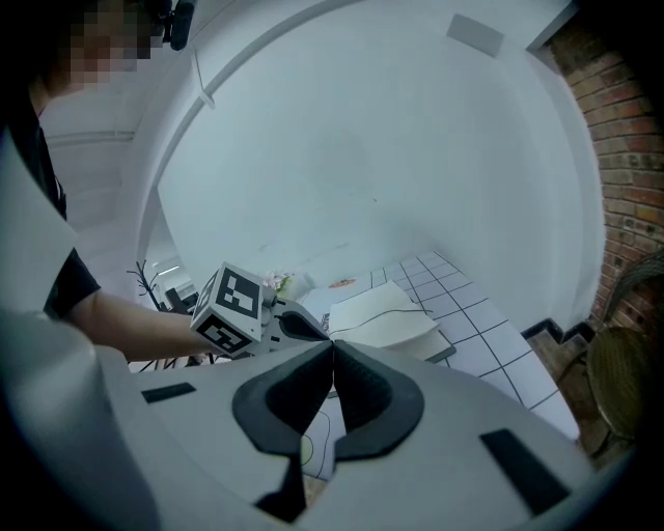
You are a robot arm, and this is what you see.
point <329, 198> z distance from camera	60cm
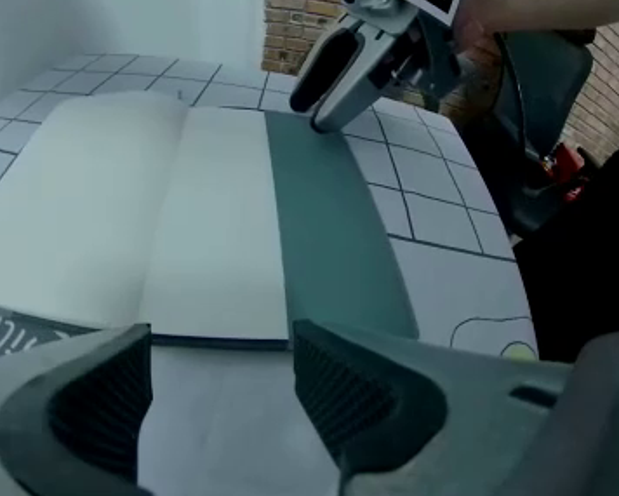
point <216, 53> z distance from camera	80cm
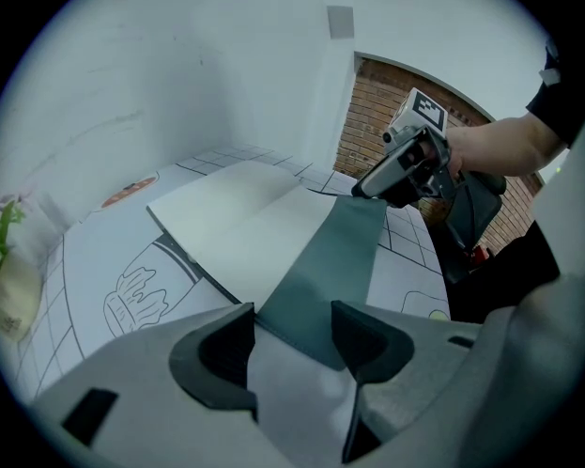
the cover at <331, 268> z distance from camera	12cm
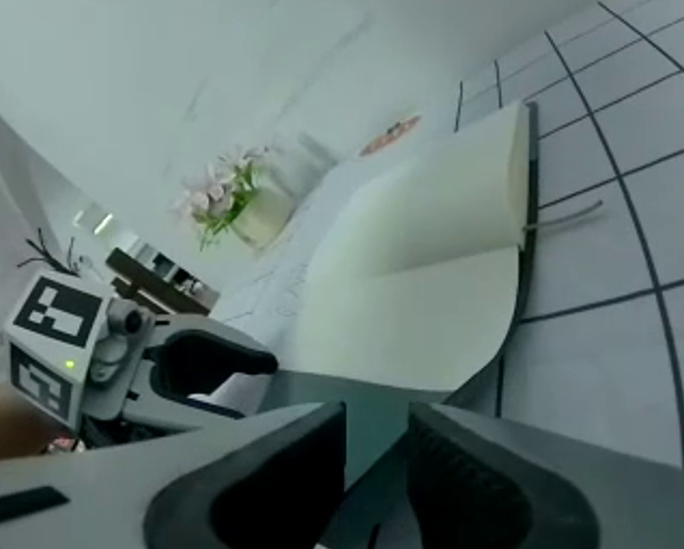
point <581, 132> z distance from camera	16cm
